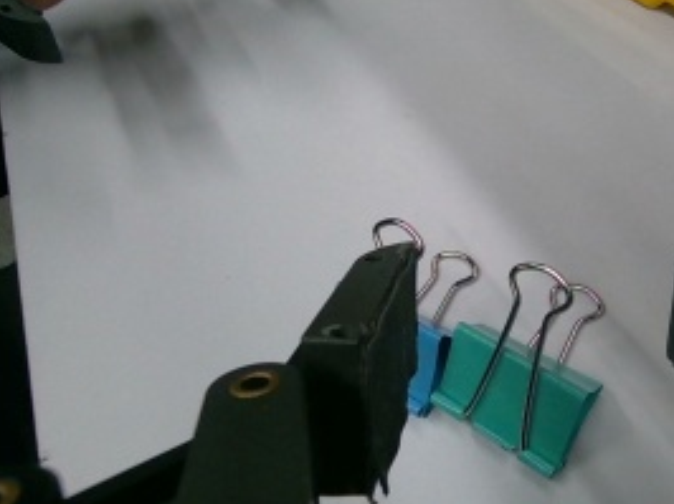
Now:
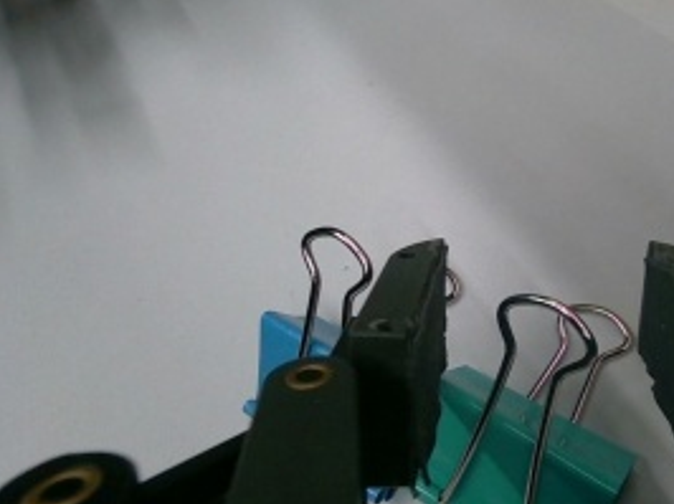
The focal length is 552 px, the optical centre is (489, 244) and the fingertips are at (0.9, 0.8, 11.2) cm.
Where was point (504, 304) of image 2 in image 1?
[514, 269]
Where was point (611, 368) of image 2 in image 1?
[589, 327]
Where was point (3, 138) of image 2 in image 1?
[103, 150]
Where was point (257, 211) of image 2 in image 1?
[319, 214]
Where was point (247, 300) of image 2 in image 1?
[316, 281]
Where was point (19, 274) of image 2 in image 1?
[126, 259]
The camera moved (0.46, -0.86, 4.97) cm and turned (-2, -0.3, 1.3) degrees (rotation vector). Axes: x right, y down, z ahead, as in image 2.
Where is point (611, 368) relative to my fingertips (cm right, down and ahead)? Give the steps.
Match in image 1: (589, 327)
Lens distortion: small
With the camera's turn undone = (589, 327) rotated by (2, 0.3, -1.3) degrees = (593, 305)
Shift in y = 305 - 368 = -63 px
Pixels from centre = 305 - 244 = 61 px
Depth = (focal length * move down - pixels from centre * move ahead) / shift = (552 * (-0.86) - 61 * 4.97) / (-63) = (-474.72 - 303.17) / (-63) = -777.89 / (-63) = 12.3 cm
Right of the camera = (x - centre x) * depth / focal length = (611 - 489) * 12.3 / 552 = 2.7 cm
Down from the camera = (y - centre y) * depth / focal length = (368 - 244) * 12.3 / 552 = 2.8 cm
Offset = (right, down, depth) - fingertips = (2.7, 2.8, 12.3) - (0.9, 0.8, 11.2) = (1.8, 2.0, 1.1) cm
Is that point where the fingertips would close? no
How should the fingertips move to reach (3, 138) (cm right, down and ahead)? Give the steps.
Match in image 1: (103, 150)
Lens distortion: small
With the camera's turn undone = (103, 150) rotated by (2, 0.3, -1.3) degrees = (103, 139)
Shift in x = 103 - 3 = 100 px
Pixels from centre = 103 - 489 = -386 px
Depth = (focal length * move right - pixels from centre * move ahead) / shift = (552 * 0.46 - (-386) * 4.97) / 100 = (253.92 - (-1918.42)) / 100 = 2172.34 / 100 = 21.7 cm
Right of the camera ≈ -19.3 cm
Down from the camera ≈ -4.2 cm
Offset = (right, down, depth) - fingertips = (-19.3, -4.2, 21.7) - (0.9, 0.8, 11.2) = (-20.2, -5.0, 10.5) cm
Is that point where the fingertips would close? no
